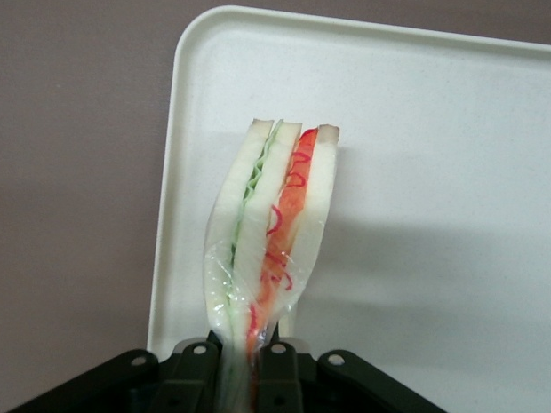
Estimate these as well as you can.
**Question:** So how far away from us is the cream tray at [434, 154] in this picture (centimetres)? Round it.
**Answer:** Estimated at 21cm.

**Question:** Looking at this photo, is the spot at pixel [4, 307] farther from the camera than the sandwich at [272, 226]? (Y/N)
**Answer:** Y

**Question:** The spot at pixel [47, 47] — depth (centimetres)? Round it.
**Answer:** About 23cm.

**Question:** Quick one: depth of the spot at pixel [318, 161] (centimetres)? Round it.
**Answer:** That's 15cm.

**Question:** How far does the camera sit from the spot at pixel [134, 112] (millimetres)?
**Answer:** Looks like 227mm.

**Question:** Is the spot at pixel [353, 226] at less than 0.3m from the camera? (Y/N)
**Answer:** Y

